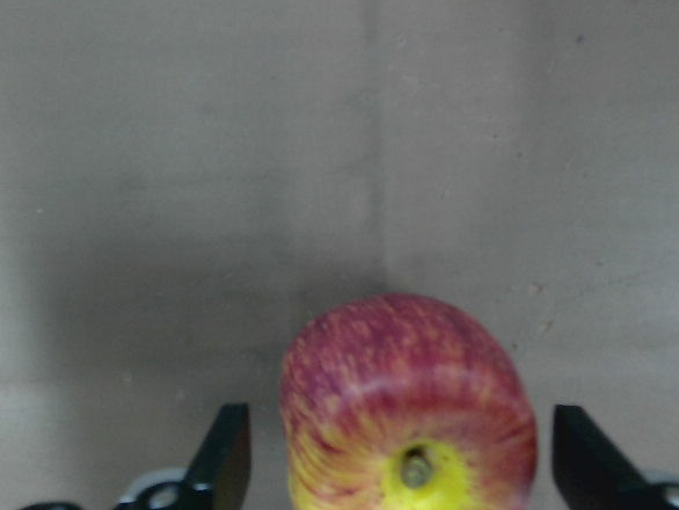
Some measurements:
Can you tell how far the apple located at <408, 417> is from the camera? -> 4.9 inches from the camera.
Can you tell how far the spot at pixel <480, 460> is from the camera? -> 5.0 inches from the camera.
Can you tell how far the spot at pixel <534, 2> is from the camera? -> 6.4 inches from the camera.
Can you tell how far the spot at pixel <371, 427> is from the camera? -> 4.9 inches from the camera.
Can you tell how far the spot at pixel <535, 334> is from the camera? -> 7.3 inches from the camera.
